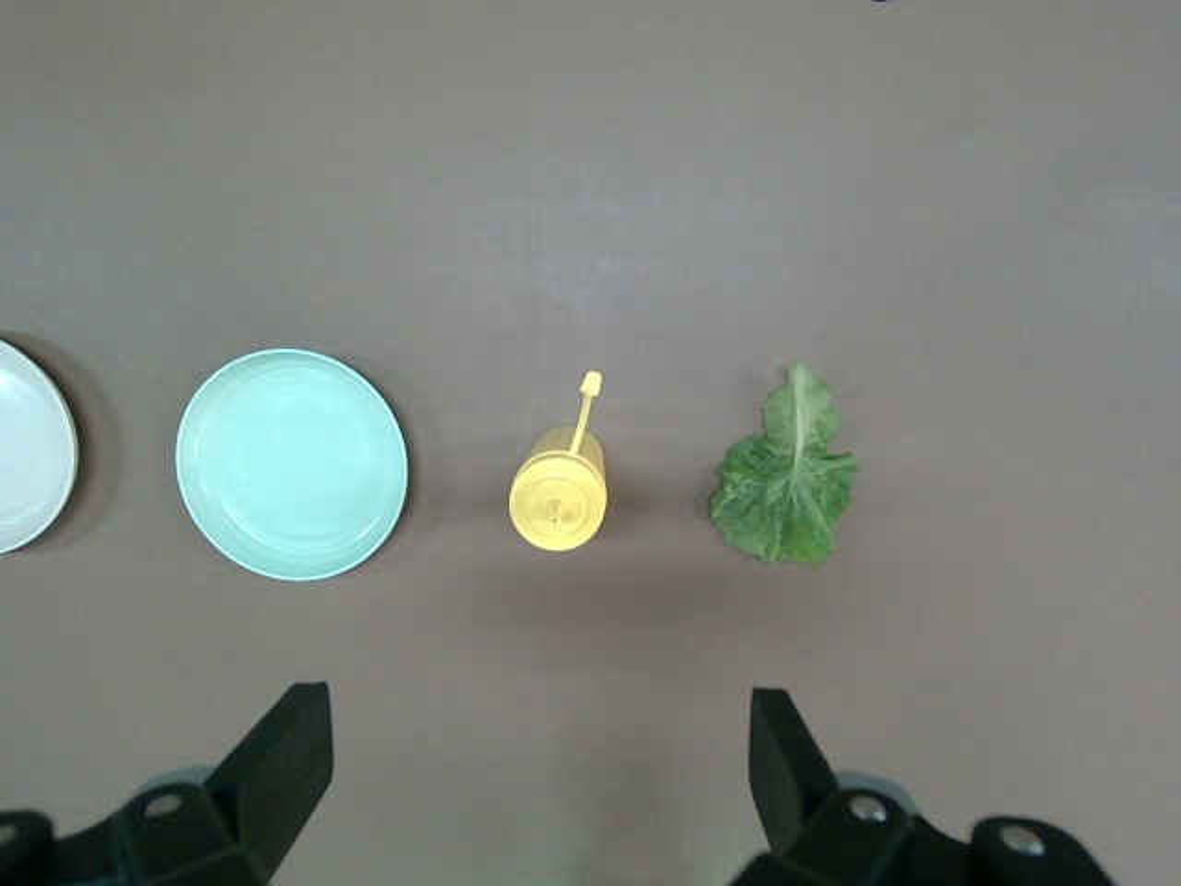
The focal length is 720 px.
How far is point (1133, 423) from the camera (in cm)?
60.1
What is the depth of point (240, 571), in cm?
64.0
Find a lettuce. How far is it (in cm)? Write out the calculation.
Pixel: (787, 486)
Edges: (752, 556), (831, 398)
Size in pixels = sqrt((831 - 752)**2 + (556 - 398)**2) = 177 px
Real size ~ 15.1 cm
Distance = focal length * real size / size in pixels = 720 * 15.1 / 177 = 61.4 cm
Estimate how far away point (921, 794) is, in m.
0.66
